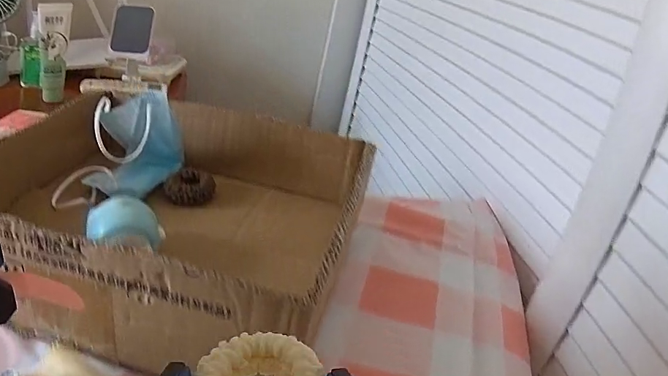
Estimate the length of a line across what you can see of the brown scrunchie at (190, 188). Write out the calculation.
Real size ≈ 4.1 cm
Opposite edges: (163, 186), (215, 186)
Size in pixels = 215 - 163 = 52 px
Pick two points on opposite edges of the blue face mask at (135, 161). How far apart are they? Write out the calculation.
Real size ≈ 7.2 cm
Opposite edges: (109, 110), (150, 191)
Size in pixels = sqrt((150 - 109)^2 + (191 - 110)^2) = 91 px
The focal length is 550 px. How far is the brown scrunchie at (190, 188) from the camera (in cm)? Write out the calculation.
Distance from the camera = focal length * real size / size in pixels = 550 * 4.1 / 52 = 43.4 cm
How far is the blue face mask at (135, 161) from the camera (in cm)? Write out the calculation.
Distance from the camera = focal length * real size / size in pixels = 550 * 7.2 / 91 = 43.5 cm
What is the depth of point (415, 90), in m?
0.759
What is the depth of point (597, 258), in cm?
33.0
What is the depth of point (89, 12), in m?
0.933
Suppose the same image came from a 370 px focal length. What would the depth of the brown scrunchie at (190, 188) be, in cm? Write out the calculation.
Distance from the camera = focal length * real size / size in pixels = 370 * 4.1 / 52 = 29.2 cm
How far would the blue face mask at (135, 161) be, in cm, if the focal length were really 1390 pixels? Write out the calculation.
Distance from the camera = focal length * real size / size in pixels = 1390 * 7.2 / 91 = 110.0 cm
